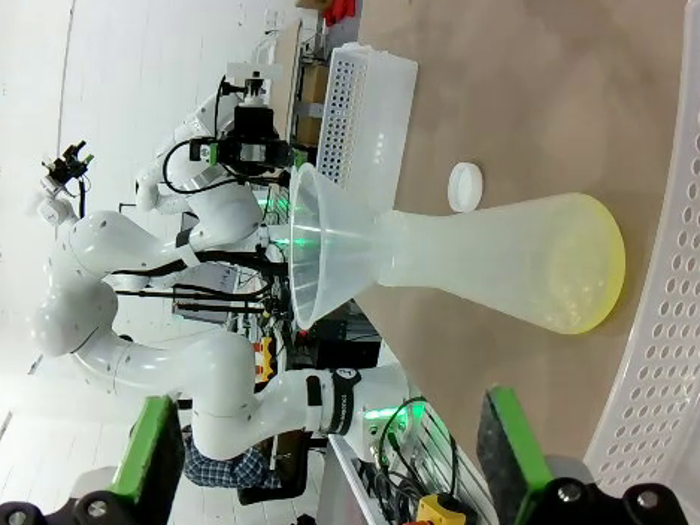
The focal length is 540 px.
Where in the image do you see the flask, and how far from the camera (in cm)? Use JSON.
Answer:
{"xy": [484, 260], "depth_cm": 32.2}

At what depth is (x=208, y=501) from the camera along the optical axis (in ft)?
10.04

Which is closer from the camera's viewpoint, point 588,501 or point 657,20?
point 588,501

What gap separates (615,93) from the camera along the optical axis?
1.166 feet

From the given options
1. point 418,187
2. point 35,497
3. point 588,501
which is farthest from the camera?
point 35,497

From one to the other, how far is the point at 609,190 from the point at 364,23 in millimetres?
716

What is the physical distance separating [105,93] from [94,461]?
2.96 m

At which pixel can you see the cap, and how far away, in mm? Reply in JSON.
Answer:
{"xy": [466, 182], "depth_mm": 554}

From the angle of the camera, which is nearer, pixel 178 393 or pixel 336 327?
pixel 178 393

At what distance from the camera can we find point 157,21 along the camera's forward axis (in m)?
4.02

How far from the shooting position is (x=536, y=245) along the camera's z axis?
0.33 m

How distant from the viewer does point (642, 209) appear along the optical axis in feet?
1.09

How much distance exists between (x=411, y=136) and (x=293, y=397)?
0.49 m

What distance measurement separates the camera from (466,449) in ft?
1.73

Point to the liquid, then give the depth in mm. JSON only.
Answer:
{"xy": [597, 266], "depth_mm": 335}

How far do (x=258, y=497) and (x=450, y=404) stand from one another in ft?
7.81

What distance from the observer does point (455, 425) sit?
555mm

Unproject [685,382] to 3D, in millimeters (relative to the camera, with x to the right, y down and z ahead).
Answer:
(192, 68, 259)

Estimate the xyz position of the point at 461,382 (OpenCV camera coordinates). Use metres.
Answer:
(0.119, 0.126, 0.552)

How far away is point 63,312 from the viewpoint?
0.82m
